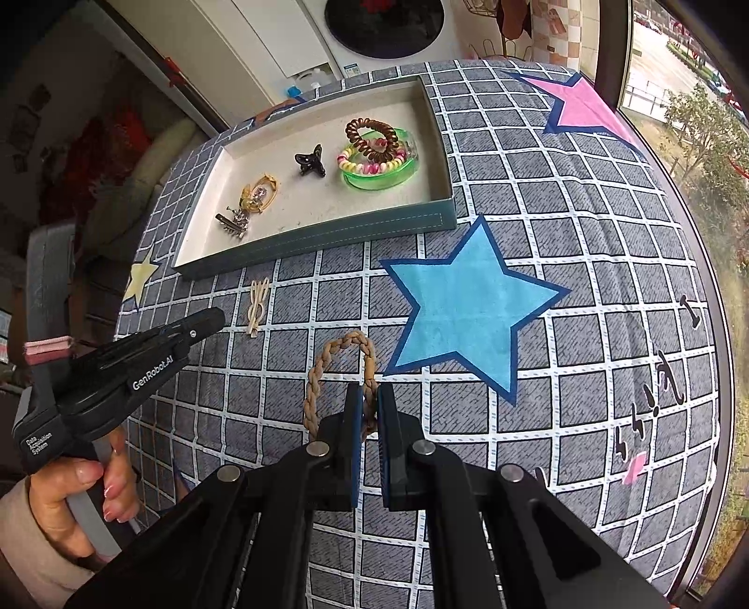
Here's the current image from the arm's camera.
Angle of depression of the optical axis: 64 deg
